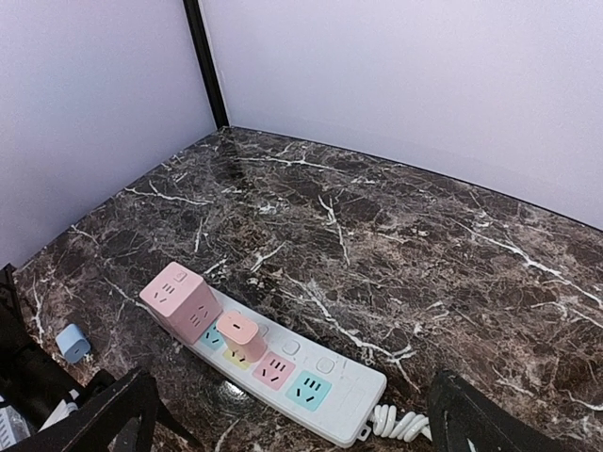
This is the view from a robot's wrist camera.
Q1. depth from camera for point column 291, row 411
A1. 265 mm

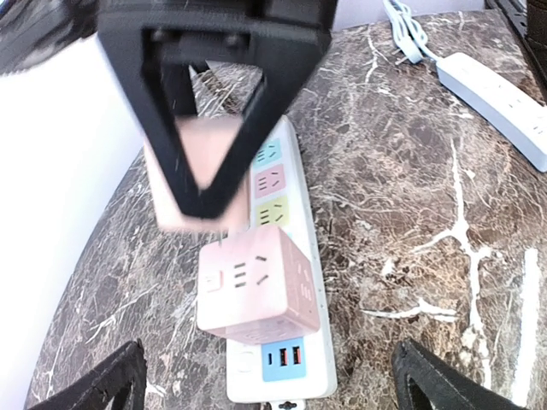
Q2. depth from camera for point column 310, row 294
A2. 187 mm

